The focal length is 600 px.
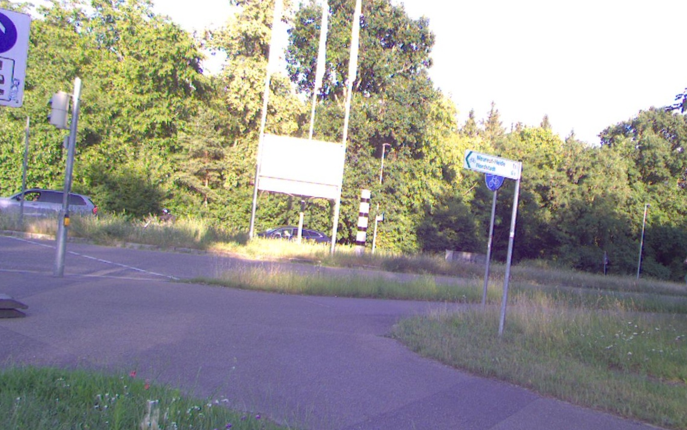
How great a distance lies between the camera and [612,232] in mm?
61018

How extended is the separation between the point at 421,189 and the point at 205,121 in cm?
1938

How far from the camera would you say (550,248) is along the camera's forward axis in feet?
231

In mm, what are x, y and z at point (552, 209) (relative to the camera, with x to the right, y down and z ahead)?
(25042, -629, 69637)

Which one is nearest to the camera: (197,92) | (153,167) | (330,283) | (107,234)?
(330,283)

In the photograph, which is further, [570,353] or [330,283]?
[330,283]

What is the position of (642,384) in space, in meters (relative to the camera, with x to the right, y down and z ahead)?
(3.37, 1.83, 6.34)

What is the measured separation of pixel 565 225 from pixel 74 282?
198 ft

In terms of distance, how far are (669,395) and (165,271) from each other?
12103 millimetres

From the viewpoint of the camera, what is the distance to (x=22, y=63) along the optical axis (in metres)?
6.46

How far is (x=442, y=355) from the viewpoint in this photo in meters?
7.14

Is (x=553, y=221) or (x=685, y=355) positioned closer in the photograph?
(x=685, y=355)

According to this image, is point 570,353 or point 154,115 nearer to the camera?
point 570,353

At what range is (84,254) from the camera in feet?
55.0

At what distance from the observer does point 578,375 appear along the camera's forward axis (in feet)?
21.5

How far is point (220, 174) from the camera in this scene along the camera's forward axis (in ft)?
177

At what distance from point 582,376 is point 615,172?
62536 mm

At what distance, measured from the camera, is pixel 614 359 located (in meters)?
7.59

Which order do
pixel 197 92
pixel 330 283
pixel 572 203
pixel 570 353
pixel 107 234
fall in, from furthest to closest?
1. pixel 572 203
2. pixel 197 92
3. pixel 107 234
4. pixel 330 283
5. pixel 570 353

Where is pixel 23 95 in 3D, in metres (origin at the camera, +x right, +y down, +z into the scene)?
(-3.24, -1.16, 6.61)

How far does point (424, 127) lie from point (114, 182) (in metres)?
24.9

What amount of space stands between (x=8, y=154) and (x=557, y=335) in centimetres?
4030

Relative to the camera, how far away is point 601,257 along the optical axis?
61361 mm
